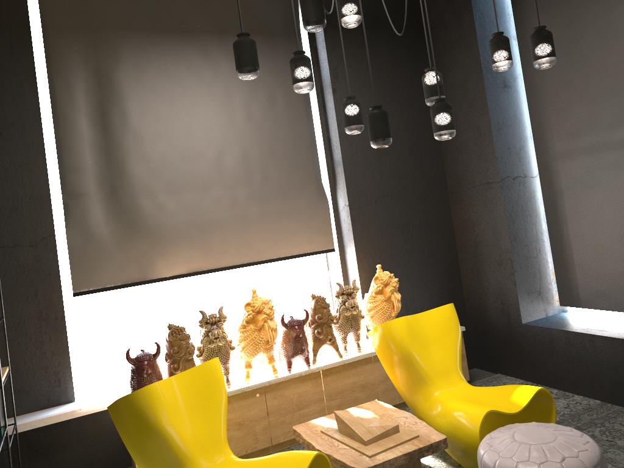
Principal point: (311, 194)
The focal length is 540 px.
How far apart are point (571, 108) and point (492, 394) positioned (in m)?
2.41

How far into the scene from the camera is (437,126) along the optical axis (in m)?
3.00

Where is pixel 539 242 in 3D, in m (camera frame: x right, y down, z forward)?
(1.99, 0.41, 4.71)

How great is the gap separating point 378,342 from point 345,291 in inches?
23.4

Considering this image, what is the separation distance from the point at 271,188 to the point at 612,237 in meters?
2.75

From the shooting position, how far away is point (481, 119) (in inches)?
185

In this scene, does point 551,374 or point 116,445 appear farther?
point 551,374

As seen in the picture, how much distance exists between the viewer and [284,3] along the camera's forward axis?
16.1ft

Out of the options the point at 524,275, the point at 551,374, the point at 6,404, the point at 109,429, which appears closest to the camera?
the point at 6,404

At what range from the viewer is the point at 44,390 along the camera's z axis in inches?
149

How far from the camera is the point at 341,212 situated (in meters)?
4.86

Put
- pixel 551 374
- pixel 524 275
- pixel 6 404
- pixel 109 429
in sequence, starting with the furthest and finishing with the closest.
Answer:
1. pixel 524 275
2. pixel 551 374
3. pixel 109 429
4. pixel 6 404

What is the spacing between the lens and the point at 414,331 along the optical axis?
11.8 ft

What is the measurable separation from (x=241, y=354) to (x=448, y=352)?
1457 mm

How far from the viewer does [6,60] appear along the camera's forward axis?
12.8 ft

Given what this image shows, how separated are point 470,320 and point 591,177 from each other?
68.2 inches

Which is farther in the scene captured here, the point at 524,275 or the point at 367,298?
the point at 524,275

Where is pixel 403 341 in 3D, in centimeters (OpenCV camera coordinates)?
(59, 96, 352)

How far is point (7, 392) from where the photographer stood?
370 centimetres

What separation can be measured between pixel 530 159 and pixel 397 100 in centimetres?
130

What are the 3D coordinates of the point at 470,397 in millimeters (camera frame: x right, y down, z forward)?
(996, 1272, 3393)

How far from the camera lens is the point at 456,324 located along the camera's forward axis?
375 centimetres
